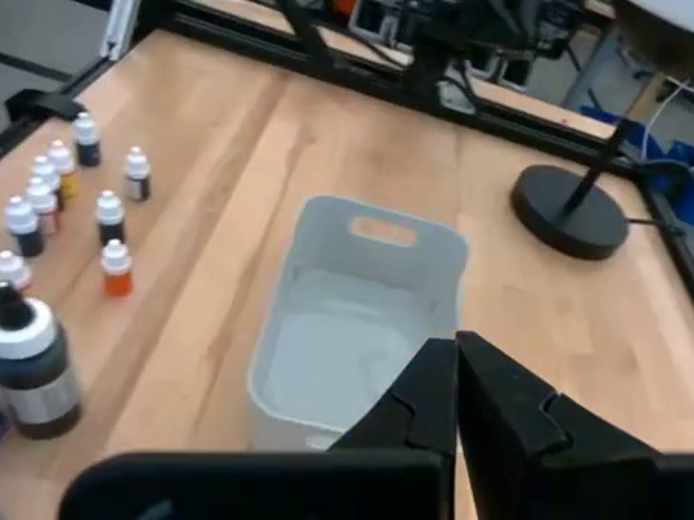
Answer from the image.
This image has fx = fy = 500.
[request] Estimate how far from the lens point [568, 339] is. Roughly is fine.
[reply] about 46 centimeters
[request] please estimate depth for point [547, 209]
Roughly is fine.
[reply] about 57 centimeters
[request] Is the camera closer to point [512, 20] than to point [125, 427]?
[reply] nope
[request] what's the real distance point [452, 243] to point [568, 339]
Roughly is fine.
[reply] about 17 centimeters
